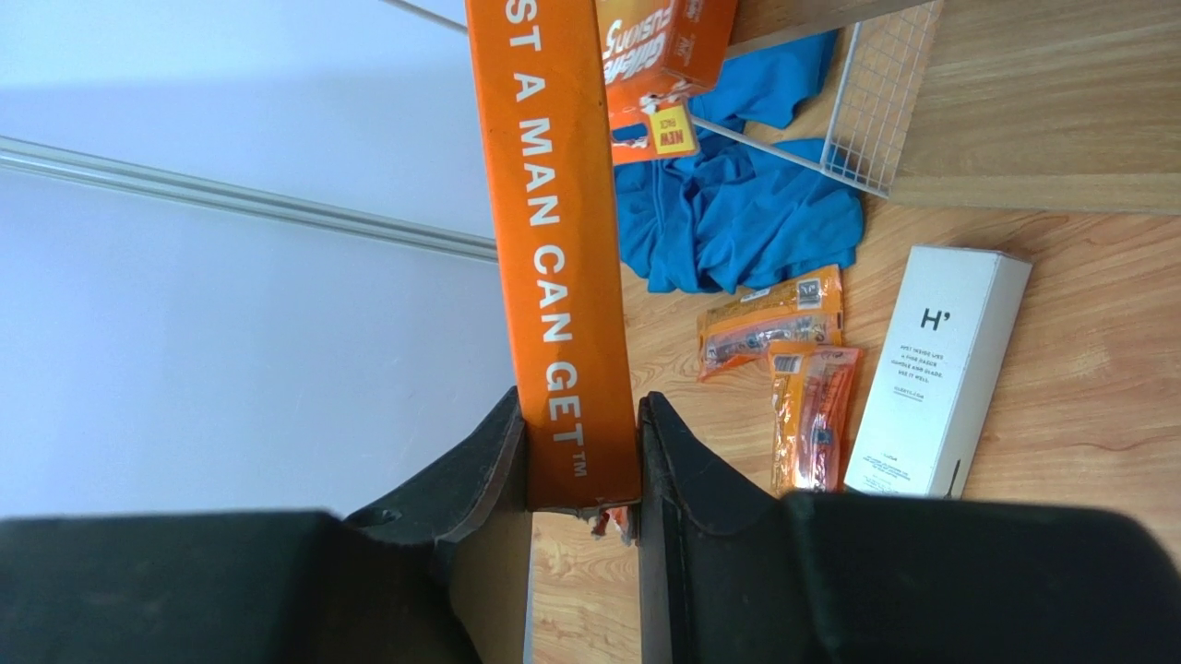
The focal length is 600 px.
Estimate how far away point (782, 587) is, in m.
0.04
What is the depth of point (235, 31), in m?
0.61
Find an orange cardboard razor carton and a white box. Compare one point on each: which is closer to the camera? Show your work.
Orange cardboard razor carton: pixel (535, 42), depth ≈ 10.9 cm
White box: pixel (961, 291), depth ≈ 35.0 cm
Compare the depths: 10.9 < 35.0
Closer to the camera: orange cardboard razor carton
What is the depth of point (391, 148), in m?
0.80
